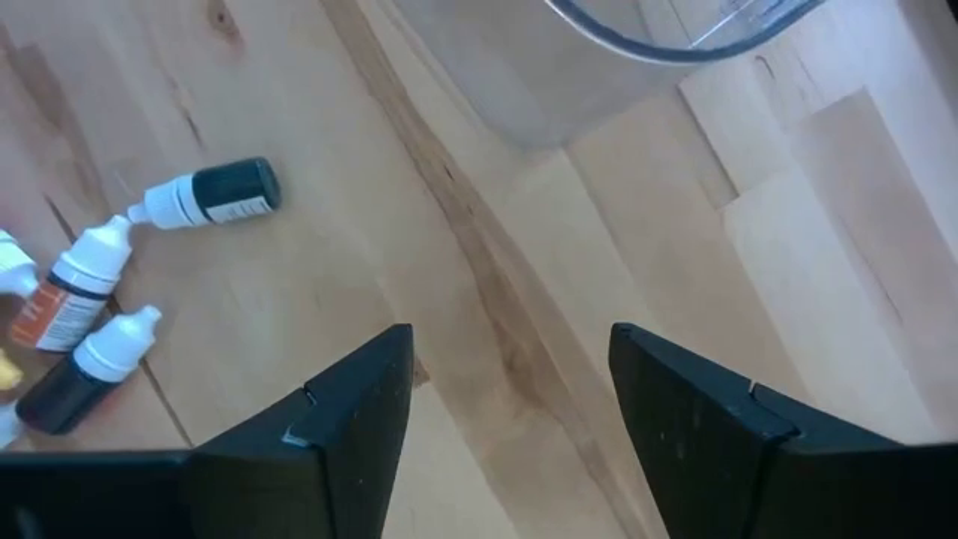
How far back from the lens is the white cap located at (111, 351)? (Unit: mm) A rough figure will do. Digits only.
160

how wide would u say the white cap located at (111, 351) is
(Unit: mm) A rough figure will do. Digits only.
15

